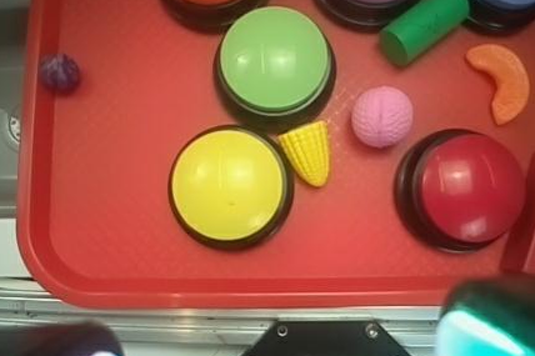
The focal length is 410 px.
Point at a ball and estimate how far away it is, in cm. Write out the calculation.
Position in the image: (58, 71)
Endpoints: (39, 73), (80, 73)
Size in the image = 80 − 39 = 41 px
Actual size ≈ 2.7 cm
Distance from the camera = focal length × actual size ÷ size in the image = 410 × 2.7 ÷ 41 = 27.0 cm
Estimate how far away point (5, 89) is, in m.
0.359
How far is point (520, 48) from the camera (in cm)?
30.6
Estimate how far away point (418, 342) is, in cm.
28.6
